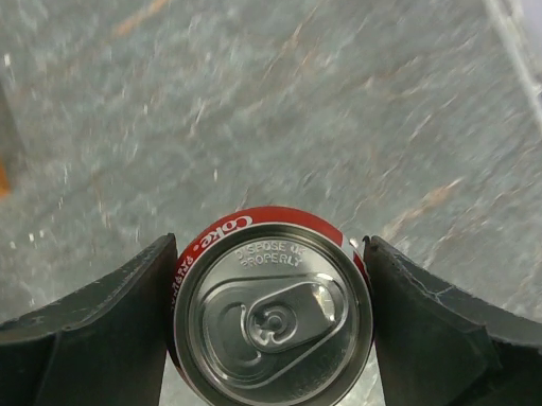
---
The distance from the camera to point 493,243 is 313 millimeters.
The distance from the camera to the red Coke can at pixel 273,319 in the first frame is 110 millimeters.
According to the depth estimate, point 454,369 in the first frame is 73 millimeters from the camera.
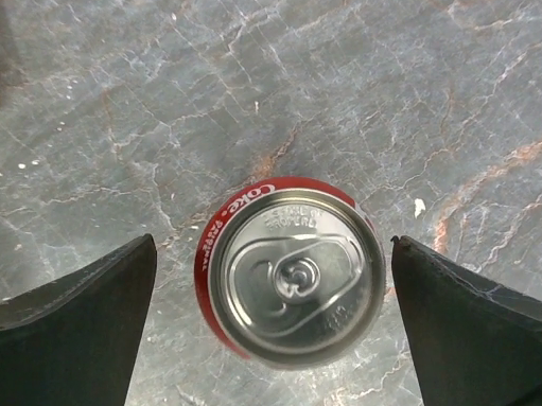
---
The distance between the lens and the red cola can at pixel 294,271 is 124 millimeters.
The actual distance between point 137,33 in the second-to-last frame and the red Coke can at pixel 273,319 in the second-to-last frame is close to 276 millimeters.
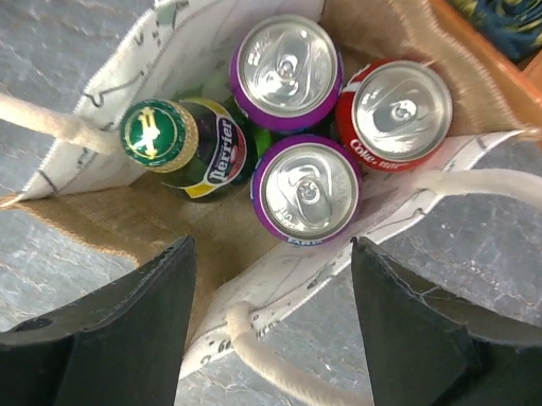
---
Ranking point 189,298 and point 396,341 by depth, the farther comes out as point 189,298.
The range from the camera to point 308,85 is 220 millimeters.
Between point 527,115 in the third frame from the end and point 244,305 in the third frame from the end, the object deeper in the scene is point 527,115 in the third frame from the end.
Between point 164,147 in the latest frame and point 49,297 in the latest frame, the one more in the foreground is point 164,147 in the latest frame.
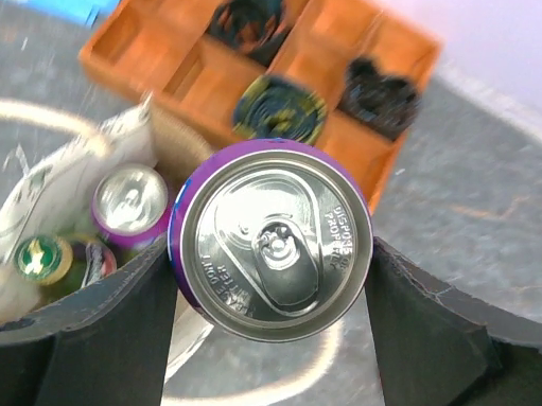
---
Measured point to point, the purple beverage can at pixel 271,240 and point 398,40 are 508 millimeters apart.
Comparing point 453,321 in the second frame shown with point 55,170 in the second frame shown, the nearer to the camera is point 453,321 in the second frame shown.
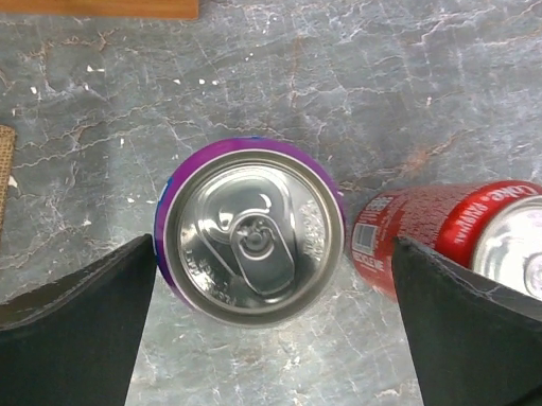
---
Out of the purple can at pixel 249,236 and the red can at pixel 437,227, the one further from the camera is the red can.
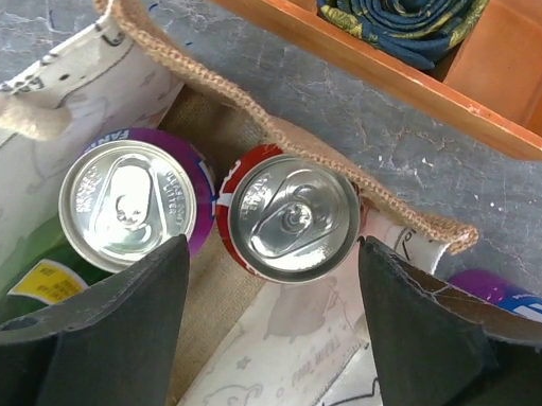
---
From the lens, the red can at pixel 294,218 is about 164 millimeters away.
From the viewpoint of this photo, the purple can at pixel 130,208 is 162 millimeters away.
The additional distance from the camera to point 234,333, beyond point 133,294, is 177 millimeters.
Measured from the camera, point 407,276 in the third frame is 106 millimeters away.
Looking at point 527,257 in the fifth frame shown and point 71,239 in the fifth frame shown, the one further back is point 71,239 in the fifth frame shown.
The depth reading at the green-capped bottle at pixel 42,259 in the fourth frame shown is 232 millimeters.
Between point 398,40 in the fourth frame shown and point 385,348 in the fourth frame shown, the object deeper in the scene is point 398,40 in the fourth frame shown.
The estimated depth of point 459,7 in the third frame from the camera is 268 millimeters.
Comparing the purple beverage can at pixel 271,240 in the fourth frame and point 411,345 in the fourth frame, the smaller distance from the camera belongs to point 411,345 in the fourth frame.
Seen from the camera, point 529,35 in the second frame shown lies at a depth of 257 millimeters.
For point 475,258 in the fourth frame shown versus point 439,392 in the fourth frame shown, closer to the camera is point 439,392 in the fourth frame shown.
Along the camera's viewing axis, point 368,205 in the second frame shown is 243 millimeters out.
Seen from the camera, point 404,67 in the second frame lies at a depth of 250 millimeters.
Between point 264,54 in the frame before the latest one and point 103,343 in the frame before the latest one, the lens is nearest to point 103,343 in the frame before the latest one.
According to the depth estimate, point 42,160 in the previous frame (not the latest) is 224 millimeters from the camera.
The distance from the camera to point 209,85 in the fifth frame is 234 millimeters.
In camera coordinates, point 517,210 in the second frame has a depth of 249 millimeters.
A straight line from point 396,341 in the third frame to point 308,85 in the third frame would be 157 millimeters long.
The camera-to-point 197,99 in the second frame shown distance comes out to 240 millimeters.
